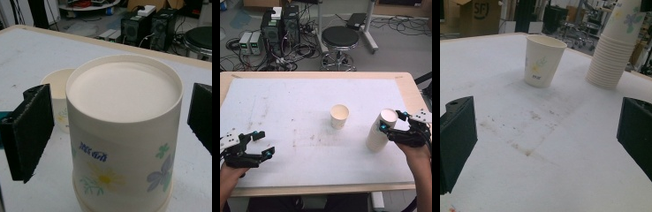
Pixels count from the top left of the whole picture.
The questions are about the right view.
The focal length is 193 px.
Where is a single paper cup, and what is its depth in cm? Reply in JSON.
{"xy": [544, 60], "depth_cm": 32.4}
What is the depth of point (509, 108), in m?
0.28
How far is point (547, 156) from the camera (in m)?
0.21
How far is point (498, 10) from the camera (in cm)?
257.7
